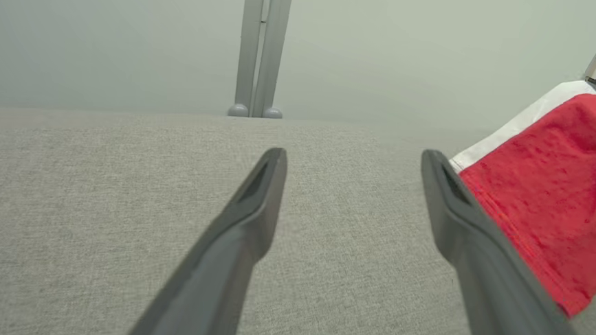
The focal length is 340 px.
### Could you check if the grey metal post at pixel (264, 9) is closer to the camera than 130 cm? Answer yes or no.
Yes.

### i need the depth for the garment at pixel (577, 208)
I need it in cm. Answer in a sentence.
From where the picture was taken, the garment at pixel (577, 208) is about 24.4 cm away.

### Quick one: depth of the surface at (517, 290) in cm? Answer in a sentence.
Relative to the camera, the surface at (517, 290) sits at a depth of 5.9 cm.

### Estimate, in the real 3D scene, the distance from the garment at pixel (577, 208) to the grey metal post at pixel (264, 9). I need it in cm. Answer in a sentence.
A string stretched from the garment at pixel (577, 208) to the grey metal post at pixel (264, 9) would measure 57.3 cm.

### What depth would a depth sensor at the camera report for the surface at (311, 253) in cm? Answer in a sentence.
In this image, the depth of the surface at (311, 253) is roughly 24.3 cm.

